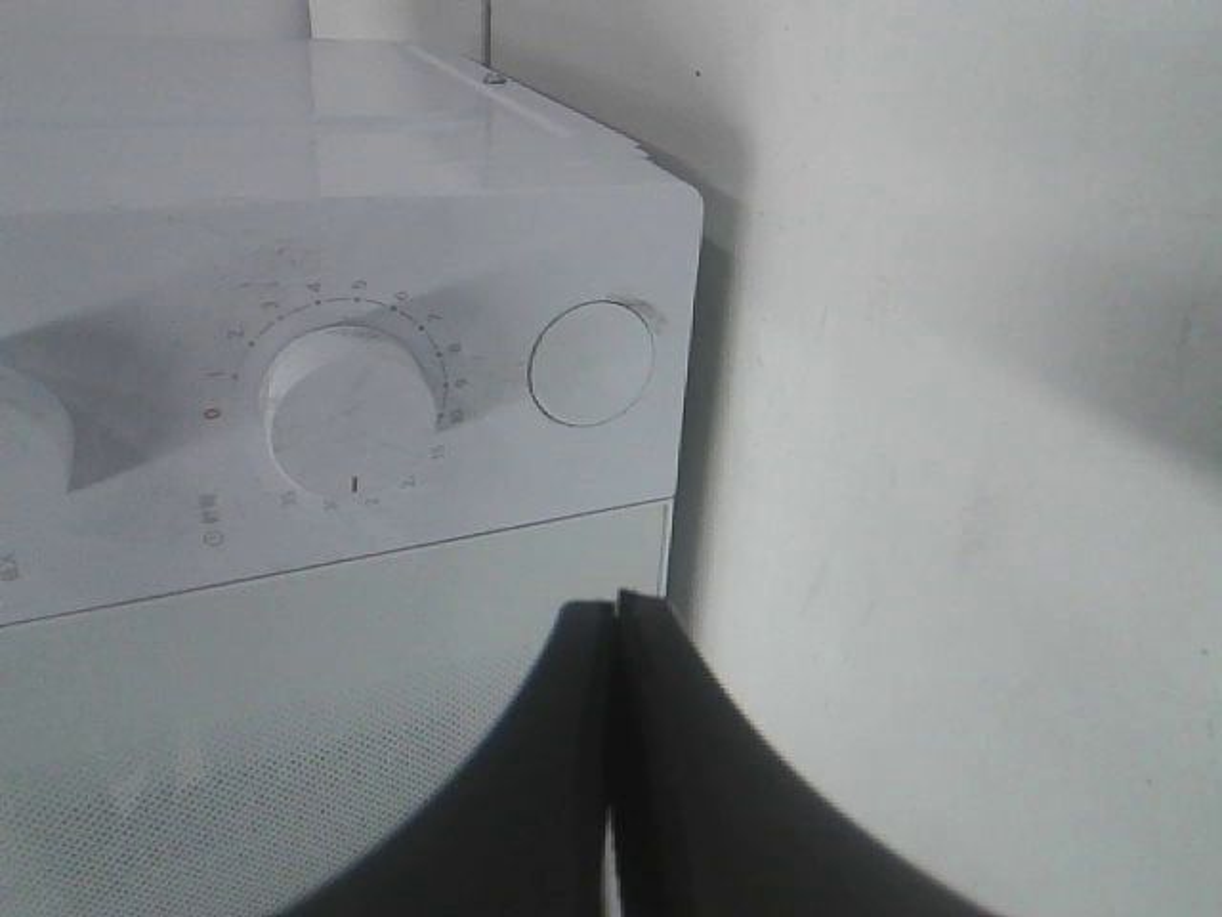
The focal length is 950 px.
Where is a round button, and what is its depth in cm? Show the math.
Position in the image: (592, 363)
Opposite edges: (591, 302), (591, 425)
Span in pixels = 425 − 302 = 123 px
Real span ≈ 3.4 cm
Distance from the camera = focal length × real span ÷ span in pixels = 950 × 3.4 ÷ 123 = 26.3 cm
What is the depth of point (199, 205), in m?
0.194
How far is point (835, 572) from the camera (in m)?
0.237
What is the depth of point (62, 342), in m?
0.195
